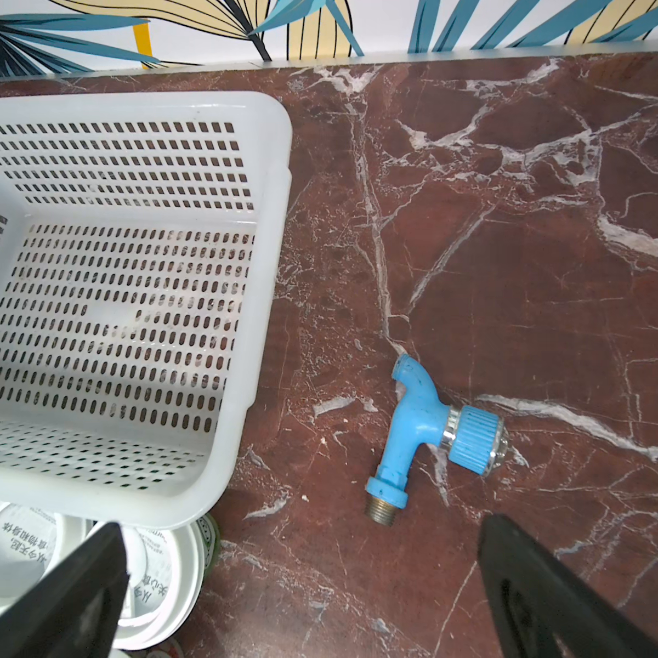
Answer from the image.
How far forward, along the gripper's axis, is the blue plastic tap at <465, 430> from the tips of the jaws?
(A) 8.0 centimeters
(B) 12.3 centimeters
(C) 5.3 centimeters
B
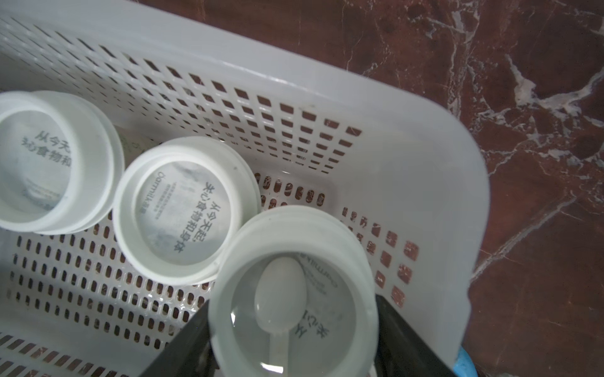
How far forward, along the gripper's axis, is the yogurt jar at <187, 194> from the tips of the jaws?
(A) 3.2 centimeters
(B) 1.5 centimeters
A
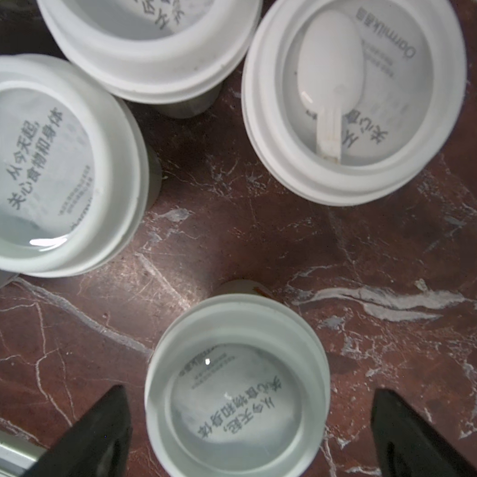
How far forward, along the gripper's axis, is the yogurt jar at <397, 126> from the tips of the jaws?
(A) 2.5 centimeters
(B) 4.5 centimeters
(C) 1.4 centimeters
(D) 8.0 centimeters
B
